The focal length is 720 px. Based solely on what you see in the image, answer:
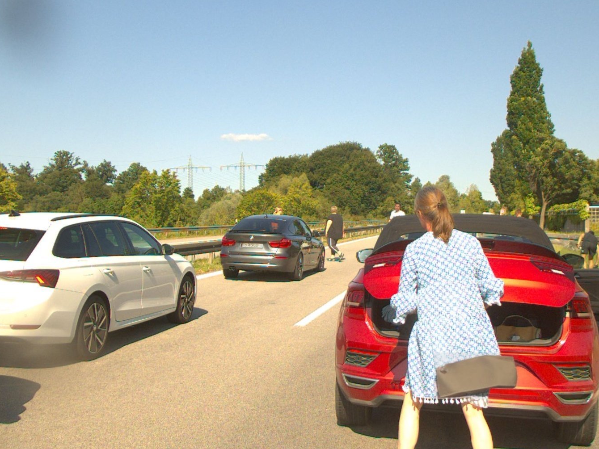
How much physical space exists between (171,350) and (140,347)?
40 cm

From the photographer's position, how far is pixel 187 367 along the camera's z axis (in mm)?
7249

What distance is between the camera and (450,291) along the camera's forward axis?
155 inches

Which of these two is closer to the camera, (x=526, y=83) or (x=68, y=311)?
(x=68, y=311)

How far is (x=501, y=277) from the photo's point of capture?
4009 mm

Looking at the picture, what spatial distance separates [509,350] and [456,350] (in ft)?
1.04

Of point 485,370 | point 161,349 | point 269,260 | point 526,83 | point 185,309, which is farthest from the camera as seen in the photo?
point 526,83

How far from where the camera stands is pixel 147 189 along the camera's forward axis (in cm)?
7564

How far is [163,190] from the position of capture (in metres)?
73.5

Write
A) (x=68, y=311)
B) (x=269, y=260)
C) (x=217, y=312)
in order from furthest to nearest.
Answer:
(x=269, y=260), (x=217, y=312), (x=68, y=311)

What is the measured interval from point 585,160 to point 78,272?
1798 inches

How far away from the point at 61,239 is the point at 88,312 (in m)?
0.76

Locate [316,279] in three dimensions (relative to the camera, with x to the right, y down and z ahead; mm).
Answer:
(407, 1241, 17309)

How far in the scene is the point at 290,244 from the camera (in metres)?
16.3

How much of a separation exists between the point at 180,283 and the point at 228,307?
7.17ft

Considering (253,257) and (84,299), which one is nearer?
(84,299)

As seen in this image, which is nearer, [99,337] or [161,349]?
[99,337]

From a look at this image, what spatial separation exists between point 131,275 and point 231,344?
4.66 ft

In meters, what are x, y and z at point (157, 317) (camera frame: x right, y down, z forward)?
(-1.76, 1.10, 8.93)

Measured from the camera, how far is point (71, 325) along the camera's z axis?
6.90m

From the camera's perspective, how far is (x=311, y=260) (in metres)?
18.1

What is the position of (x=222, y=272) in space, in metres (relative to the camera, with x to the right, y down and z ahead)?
(-1.96, 1.16, 18.27)

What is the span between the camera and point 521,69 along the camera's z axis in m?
60.4
